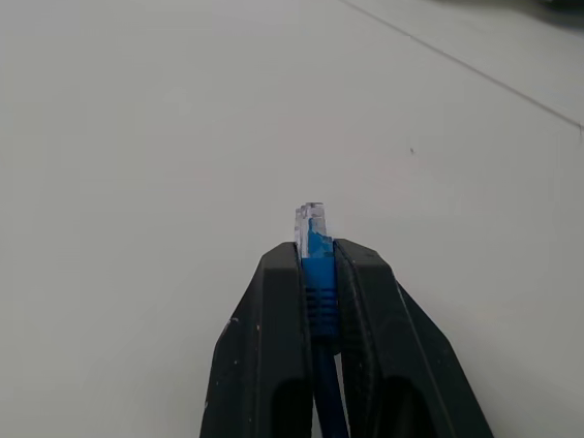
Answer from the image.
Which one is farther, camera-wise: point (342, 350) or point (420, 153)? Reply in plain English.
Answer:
The farther one is point (420, 153).
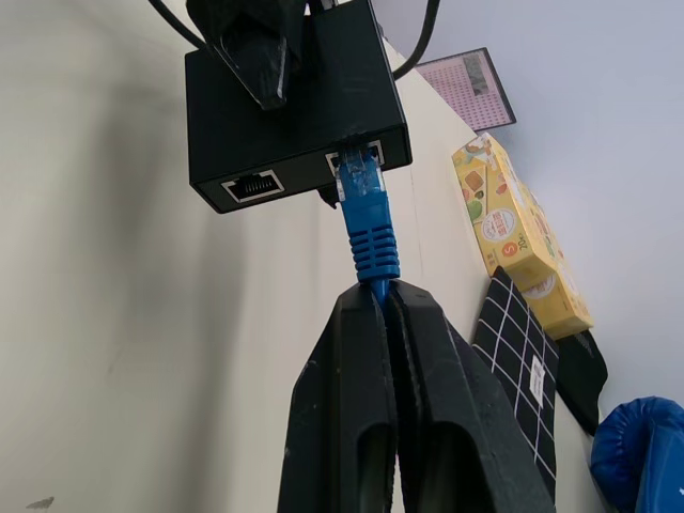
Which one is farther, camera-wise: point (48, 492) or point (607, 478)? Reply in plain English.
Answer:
The farther one is point (607, 478).
